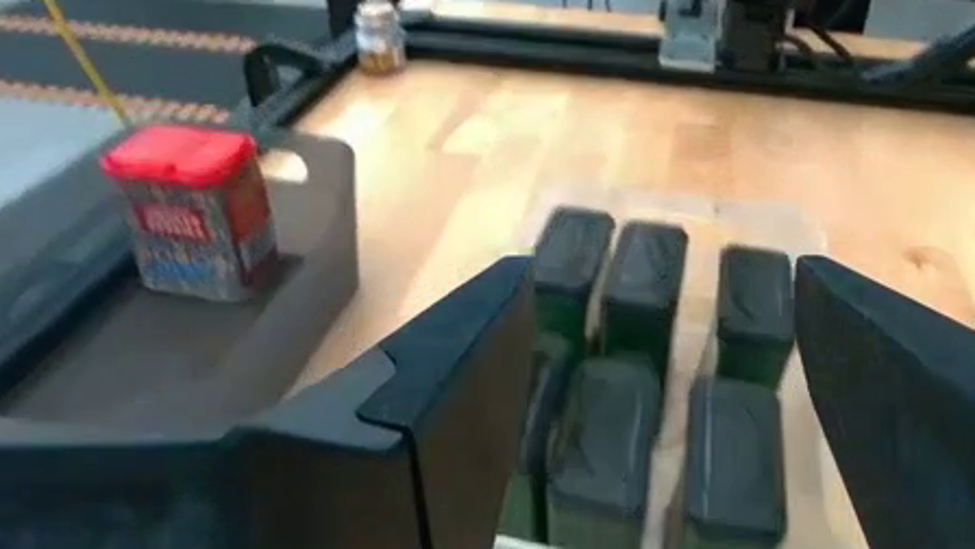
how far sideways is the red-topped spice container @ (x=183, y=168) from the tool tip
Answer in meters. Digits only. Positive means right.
-0.217
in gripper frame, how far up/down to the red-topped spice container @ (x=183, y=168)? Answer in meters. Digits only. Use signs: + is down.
0.062
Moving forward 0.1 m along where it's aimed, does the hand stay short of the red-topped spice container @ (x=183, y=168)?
Yes.
